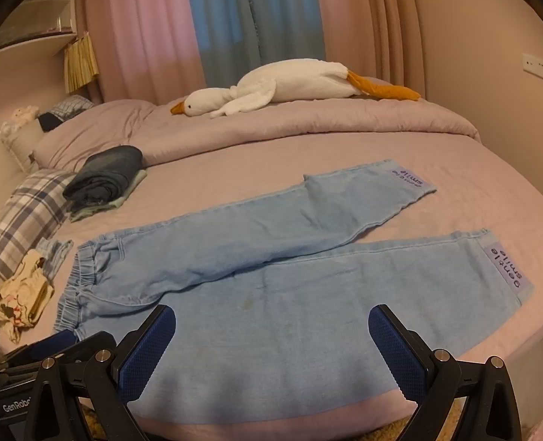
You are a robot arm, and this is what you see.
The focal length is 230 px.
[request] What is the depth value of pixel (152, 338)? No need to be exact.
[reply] 3 inches
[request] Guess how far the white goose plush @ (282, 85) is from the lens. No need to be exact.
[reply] 29 inches
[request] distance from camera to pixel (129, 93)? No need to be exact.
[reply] 48 inches
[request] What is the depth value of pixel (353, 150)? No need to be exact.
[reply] 21 inches
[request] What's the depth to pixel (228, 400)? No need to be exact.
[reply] 6 inches
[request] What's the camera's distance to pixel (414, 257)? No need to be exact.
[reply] 10 inches
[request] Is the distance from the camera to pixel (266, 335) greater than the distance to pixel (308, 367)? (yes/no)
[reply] Yes
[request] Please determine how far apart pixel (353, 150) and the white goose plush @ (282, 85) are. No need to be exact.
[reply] 17 inches
